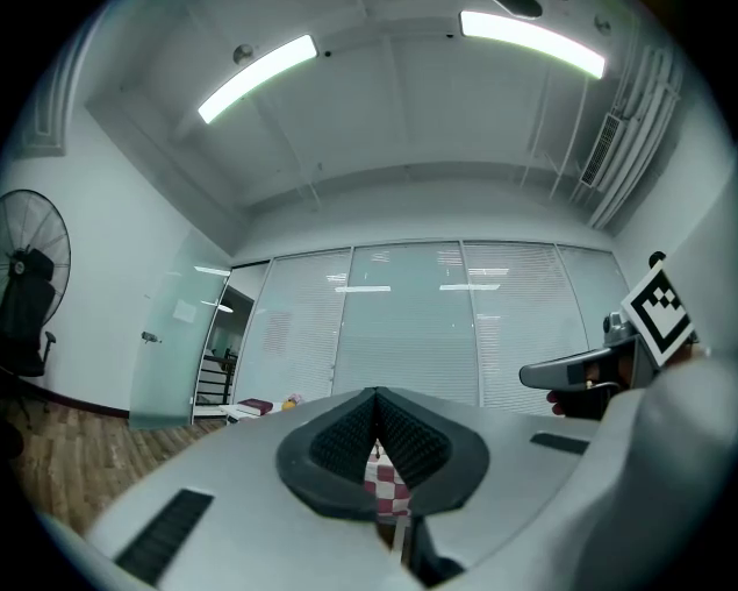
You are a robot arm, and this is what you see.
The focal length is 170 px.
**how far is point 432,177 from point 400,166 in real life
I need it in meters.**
They're about 0.442 meters apart.

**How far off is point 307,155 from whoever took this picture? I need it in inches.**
Estimated at 71.3 inches.

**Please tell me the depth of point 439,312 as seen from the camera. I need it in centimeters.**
Maybe 130.2 centimeters.

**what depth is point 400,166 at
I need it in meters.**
I'd say 1.959 meters.

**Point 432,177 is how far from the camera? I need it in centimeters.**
That's 196.4 centimeters.

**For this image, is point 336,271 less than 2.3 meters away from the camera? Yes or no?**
yes

